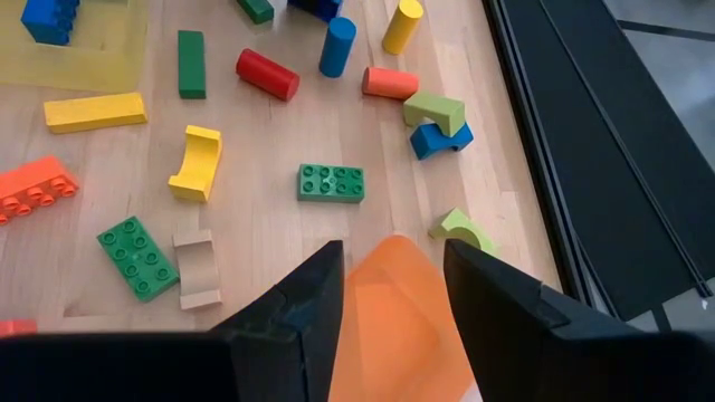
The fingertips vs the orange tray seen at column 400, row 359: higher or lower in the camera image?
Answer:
In the camera image, the fingertips appear higher than the orange tray seen at column 400, row 359.
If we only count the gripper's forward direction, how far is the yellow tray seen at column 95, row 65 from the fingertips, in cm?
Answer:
About 27.6 centimetres, forward only.
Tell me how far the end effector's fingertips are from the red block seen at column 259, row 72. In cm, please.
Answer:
approx 32.3 centimetres
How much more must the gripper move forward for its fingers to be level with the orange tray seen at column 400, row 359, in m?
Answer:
Something like 0.167 metres.
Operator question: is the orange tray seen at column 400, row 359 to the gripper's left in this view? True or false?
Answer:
false
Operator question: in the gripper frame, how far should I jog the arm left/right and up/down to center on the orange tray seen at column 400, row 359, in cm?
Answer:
In the end effector's frame, pointing the fingers straight at the orange tray seen at column 400, row 359 calls for a shift of 2.9 centimetres to the right and 20.1 centimetres down.
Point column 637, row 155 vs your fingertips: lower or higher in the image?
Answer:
Point column 637, row 155 is higher in the image.
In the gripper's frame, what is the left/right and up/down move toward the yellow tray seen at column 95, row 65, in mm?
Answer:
Go 266 millimetres to the left and 56 millimetres up.
